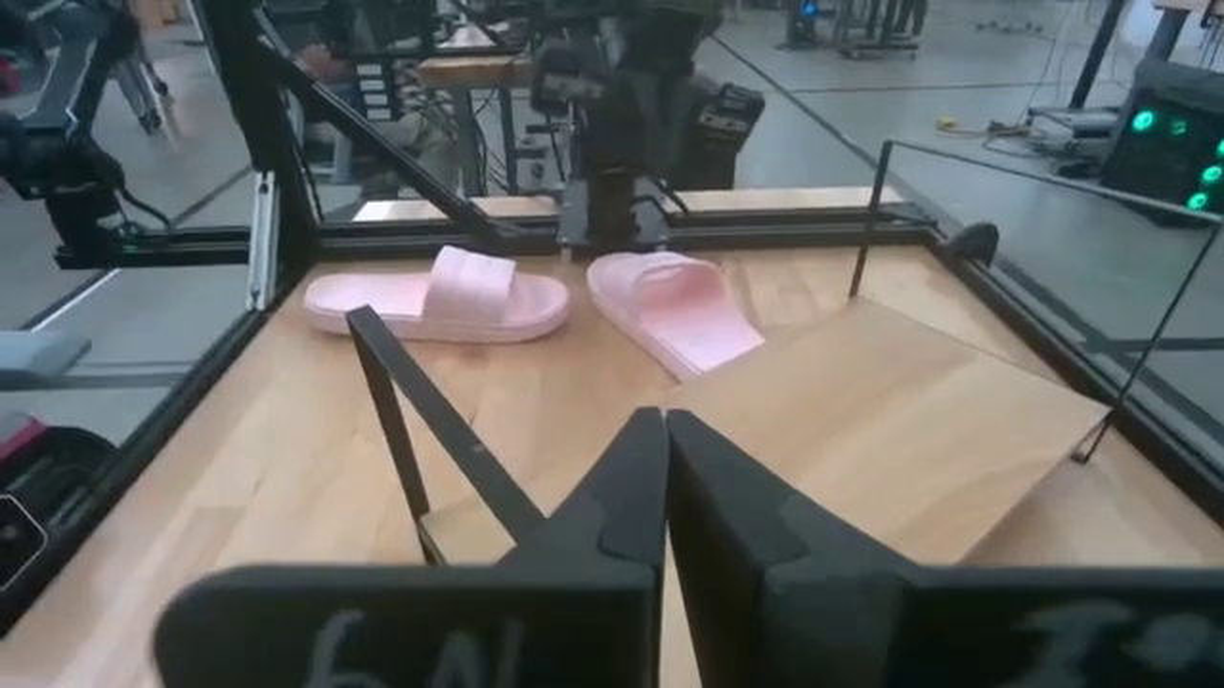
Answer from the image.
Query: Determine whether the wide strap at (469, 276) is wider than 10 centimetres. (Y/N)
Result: N
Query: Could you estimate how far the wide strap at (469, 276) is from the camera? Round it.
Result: Approximately 55 centimetres.
